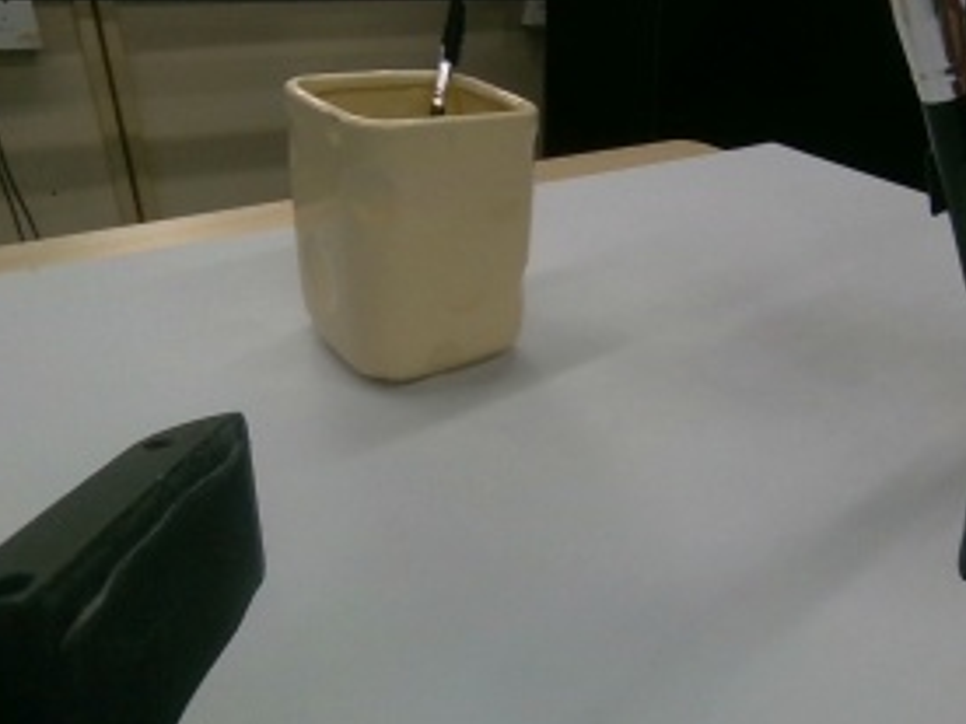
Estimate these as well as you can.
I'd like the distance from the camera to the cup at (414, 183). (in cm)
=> About 27 centimeters from the camera.
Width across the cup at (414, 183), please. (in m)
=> 0.10 meters
